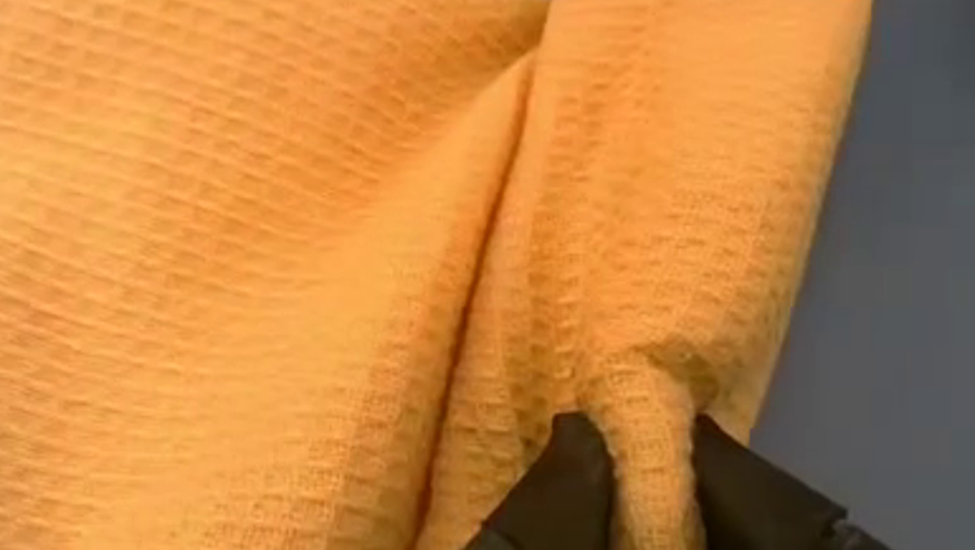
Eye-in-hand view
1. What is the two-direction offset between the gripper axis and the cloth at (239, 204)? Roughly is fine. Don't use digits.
Left six centimetres and up three centimetres.
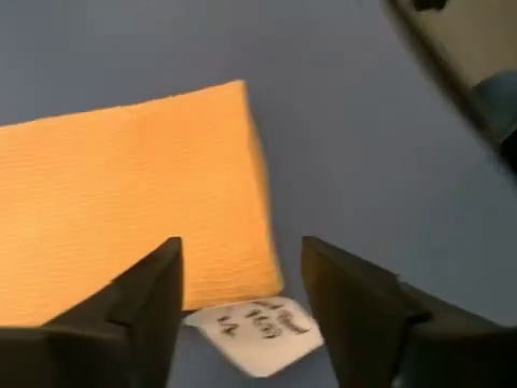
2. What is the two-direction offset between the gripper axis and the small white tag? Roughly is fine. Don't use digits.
Right one centimetre and down four centimetres.
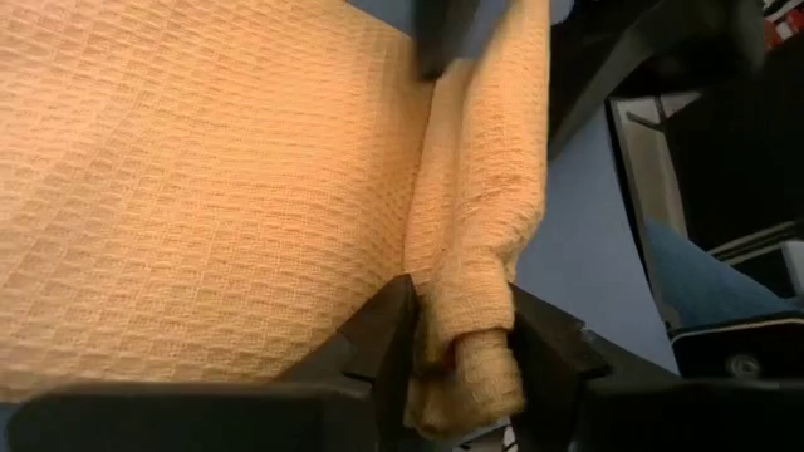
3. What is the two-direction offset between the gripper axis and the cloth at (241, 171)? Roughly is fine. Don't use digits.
Left five centimetres and up three centimetres.
